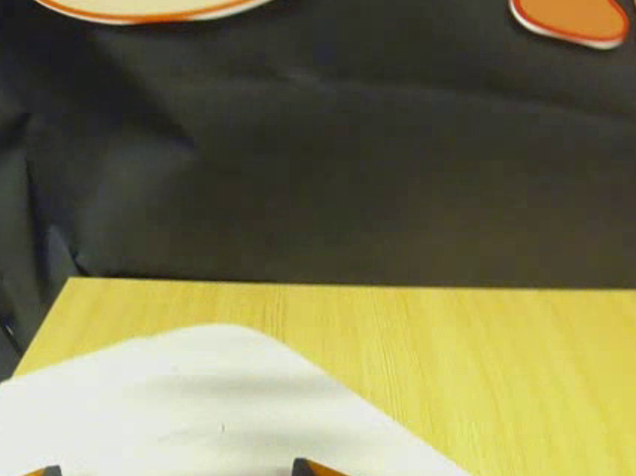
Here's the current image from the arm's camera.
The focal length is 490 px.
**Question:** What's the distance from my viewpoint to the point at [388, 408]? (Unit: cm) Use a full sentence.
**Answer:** In camera coordinates, the point at [388, 408] has a depth of 47.3 cm.

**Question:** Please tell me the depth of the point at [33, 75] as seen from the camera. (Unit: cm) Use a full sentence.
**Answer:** The range from the camera to the point at [33, 75] is 39.2 cm.

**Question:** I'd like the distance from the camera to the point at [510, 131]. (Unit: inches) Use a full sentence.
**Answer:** The point at [510, 131] sits 15.3 in from the camera.

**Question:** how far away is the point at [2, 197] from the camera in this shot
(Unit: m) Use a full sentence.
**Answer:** From the viewpoint of this photo, the point at [2, 197] is 0.474 m away.

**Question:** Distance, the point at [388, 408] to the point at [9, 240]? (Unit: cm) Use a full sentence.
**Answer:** As the crow flies, the point at [388, 408] to the point at [9, 240] is 49.9 cm.

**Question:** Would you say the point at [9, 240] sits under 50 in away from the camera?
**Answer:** yep

